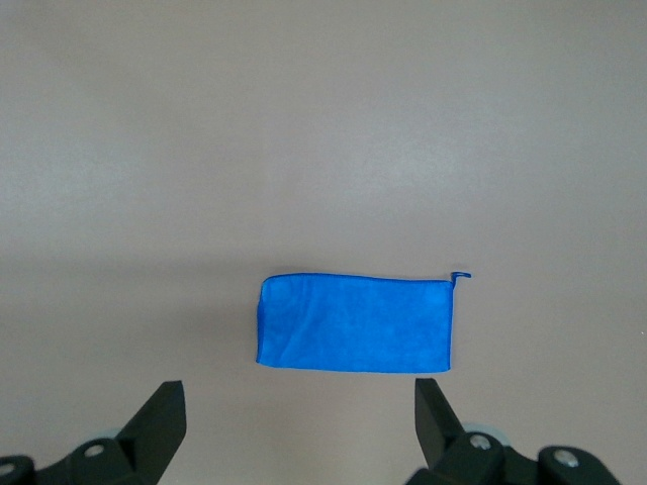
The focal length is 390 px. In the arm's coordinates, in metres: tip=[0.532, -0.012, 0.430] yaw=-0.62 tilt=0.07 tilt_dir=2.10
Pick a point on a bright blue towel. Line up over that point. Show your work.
Bright blue towel: at (325, 322)
Going straight down, the gripper lands at: (333, 258)
Error right in the image ~ -0.014 m
Error up in the image ~ -0.101 m
Image right, in the arm's axes = (cos(yaw), sin(yaw)) = (cos(-0.62), sin(-0.62)) = (0.814, -0.581)
Image up, in the arm's axes = (-sin(yaw), cos(yaw)) = (0.581, 0.814)
Move = error right * image right + error up * image up = -0.014 * (0.814, -0.581) + (-0.101) * (0.581, 0.814) = (-0.070, -0.074) m
New position = tip + move = (0.532, -0.012) + (-0.070, -0.074) = (0.462, -0.086) m
Length of the move = sqrt((-0.070)**2 + (-0.074)**2) = 0.102 m
Lined up before the move (within 0.02 m)? 0.102 >= 0.02, so no
